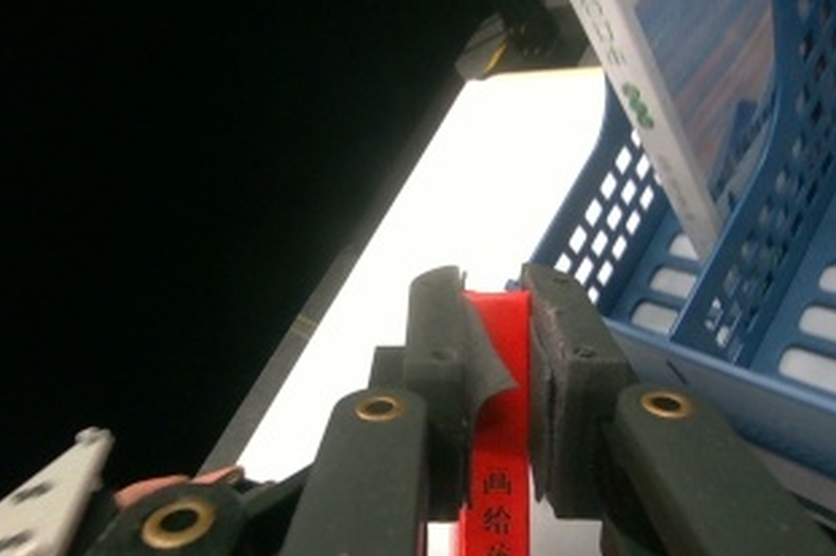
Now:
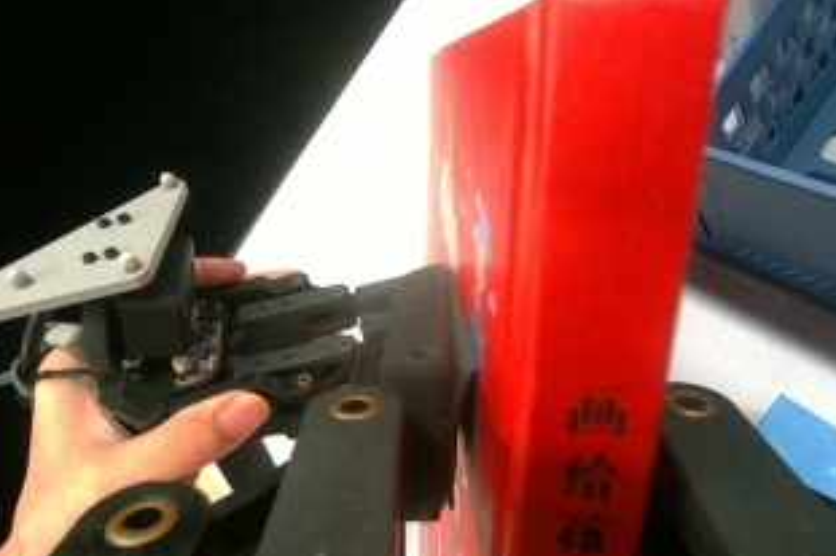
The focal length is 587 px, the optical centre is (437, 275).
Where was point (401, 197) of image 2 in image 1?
hidden
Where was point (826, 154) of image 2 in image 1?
[803, 324]
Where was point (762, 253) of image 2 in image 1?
[759, 430]
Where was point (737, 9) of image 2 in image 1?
[702, 222]
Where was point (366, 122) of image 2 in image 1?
[377, 293]
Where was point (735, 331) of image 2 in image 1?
hidden
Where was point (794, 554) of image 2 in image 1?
on the gripper
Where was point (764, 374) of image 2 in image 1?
hidden
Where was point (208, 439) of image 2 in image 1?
out of view
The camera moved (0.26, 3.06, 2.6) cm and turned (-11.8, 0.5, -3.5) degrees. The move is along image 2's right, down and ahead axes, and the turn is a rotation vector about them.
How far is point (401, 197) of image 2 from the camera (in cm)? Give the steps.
Same point in image 1: hidden, so can't triangulate
Estimated depth ≈ 40.2 cm
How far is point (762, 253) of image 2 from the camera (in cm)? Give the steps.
Same point in image 1: (759, 430)
Lens distortion: small
Without the rotation = (759, 430) rotated by (11.8, -0.5, 3.5) degrees = (735, 324)
Disparity in y = 324 − 253 = 71 px
Pixels from centre = 324 − 275 = 49 px
Depth = (focal length × move down − pixels from centre × move ahead) / disparity = (587 × 3.06 − 49 × 2.6) / 71 = (1796.22 − 127.4) / 71 = 1668.82 / 71 = 23.5 cm
